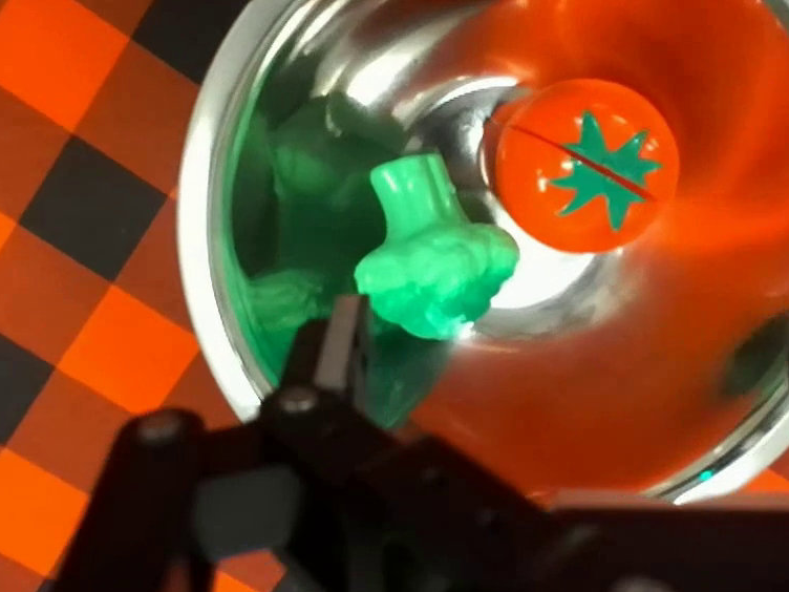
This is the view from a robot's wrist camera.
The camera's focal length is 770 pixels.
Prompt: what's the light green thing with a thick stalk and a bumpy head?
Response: A toy broccoli floret

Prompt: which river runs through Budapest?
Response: The Danube runs through Budapest.

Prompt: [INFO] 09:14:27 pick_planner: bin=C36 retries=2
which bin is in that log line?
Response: C36

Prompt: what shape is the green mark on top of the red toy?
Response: Star-like, with pointed arms

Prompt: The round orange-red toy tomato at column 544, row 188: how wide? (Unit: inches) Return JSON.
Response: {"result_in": 2.2}

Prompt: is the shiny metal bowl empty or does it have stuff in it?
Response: It's not empty, there are a couple of toy vegetables in it.

